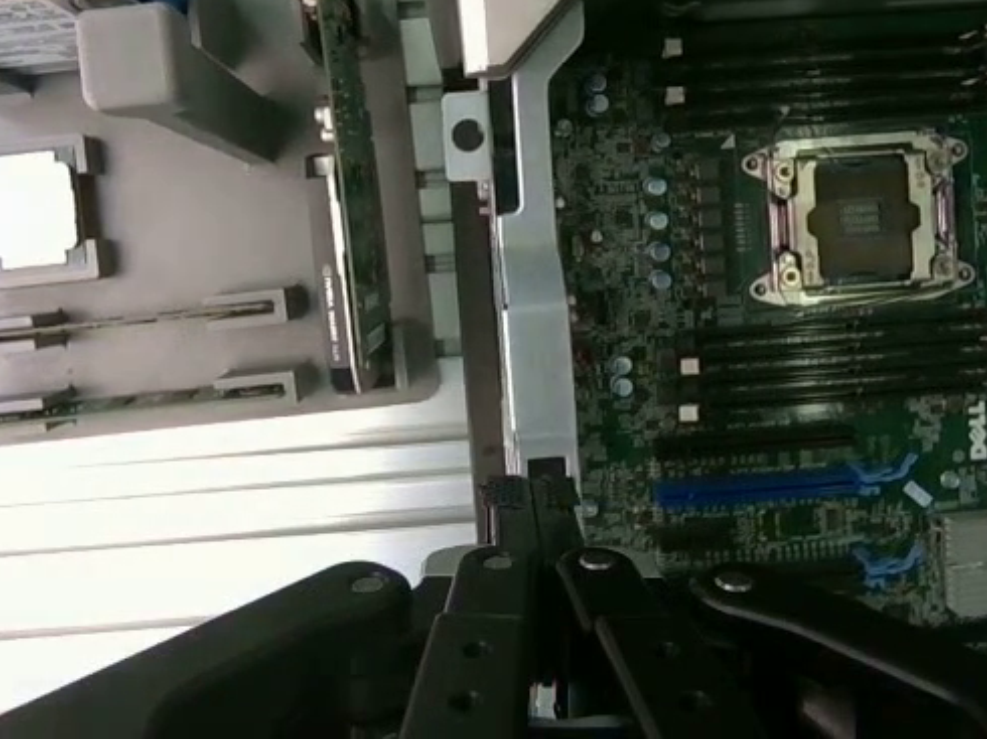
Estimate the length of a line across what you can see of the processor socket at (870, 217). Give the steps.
True size ≈ 8.3 cm
Edge pixels: (770, 224), (953, 212)
Size in pixels = sqrt((953 - 770)^2 + (224 - 212)^2) = 183 px
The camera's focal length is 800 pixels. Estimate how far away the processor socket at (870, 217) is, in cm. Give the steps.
Depth = focal length * true size / size in pixels = 800 * 8.3 / 183 = 36.3 cm
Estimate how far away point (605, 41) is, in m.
0.351
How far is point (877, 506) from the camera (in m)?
0.359
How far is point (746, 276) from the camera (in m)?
0.356
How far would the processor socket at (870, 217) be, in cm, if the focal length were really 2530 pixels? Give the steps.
Depth = focal length * true size / size in pixels = 2530 * 8.3 / 183 = 114.7 cm
